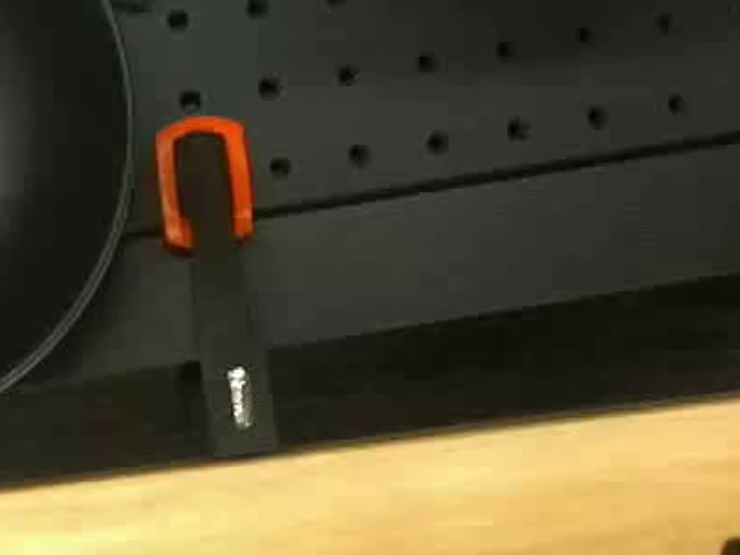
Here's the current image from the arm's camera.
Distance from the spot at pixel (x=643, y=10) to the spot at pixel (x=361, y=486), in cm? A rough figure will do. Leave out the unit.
22
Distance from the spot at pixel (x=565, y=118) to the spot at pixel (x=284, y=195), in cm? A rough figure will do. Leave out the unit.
11
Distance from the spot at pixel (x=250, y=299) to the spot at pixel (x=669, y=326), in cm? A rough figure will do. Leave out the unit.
101
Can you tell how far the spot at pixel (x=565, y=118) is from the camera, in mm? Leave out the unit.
537
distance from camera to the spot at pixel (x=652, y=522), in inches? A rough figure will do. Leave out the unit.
18
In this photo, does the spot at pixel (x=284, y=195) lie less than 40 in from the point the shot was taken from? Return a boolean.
True
